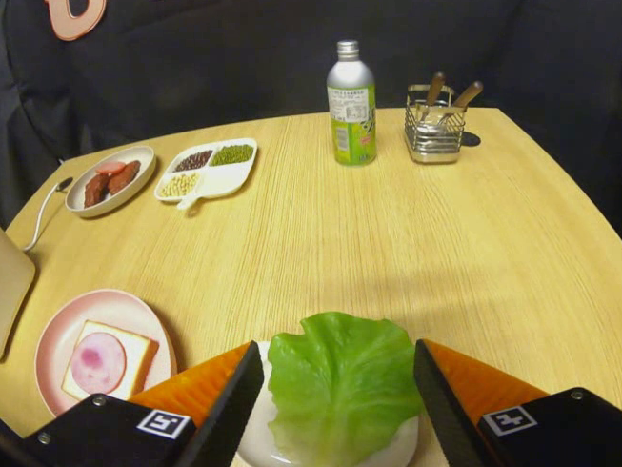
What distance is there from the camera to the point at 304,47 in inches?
21.19

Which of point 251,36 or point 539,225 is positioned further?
point 251,36

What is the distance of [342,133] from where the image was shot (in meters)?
0.39

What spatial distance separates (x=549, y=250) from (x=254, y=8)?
2.289 ft

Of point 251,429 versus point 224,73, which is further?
point 224,73

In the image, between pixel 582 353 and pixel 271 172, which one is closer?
pixel 582 353

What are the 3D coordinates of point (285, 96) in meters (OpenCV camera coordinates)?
(-0.064, -0.350, 0.640)

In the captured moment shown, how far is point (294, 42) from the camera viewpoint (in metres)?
0.53

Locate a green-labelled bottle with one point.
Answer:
[351, 106]

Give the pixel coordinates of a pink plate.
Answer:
[55,335]

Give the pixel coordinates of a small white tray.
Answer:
(379, 462)

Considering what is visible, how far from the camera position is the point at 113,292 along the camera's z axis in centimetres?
27.6

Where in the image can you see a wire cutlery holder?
[435,124]

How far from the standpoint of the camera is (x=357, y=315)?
0.26 meters

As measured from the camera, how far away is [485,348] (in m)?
0.21

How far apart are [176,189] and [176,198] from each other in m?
0.03

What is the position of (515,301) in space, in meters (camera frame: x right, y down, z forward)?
(0.184, 0.074, 0.234)

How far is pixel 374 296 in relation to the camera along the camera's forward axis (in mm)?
273

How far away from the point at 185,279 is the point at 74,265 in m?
0.22

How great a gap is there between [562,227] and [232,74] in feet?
2.31

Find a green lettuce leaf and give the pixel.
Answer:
(341, 387)

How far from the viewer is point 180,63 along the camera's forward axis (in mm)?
592

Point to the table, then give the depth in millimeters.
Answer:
(388, 245), 313 millimeters
